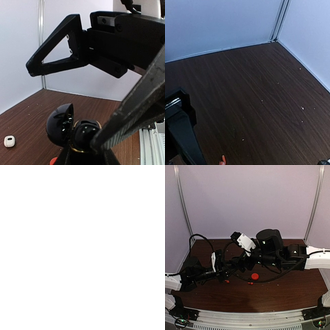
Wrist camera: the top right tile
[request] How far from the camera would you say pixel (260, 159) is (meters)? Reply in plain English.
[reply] Pixel (260, 159) appears at a camera distance of 0.399 m.
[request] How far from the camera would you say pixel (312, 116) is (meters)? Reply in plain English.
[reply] Pixel (312, 116) appears at a camera distance of 0.533 m.
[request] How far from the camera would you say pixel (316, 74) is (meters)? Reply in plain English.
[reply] Pixel (316, 74) appears at a camera distance of 0.707 m.
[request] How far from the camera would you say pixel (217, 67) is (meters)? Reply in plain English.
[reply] Pixel (217, 67) appears at a camera distance of 0.604 m.
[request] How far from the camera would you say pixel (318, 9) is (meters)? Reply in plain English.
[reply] Pixel (318, 9) appears at a camera distance of 0.613 m.
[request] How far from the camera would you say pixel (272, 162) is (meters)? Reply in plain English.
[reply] Pixel (272, 162) appears at a camera distance of 0.400 m.
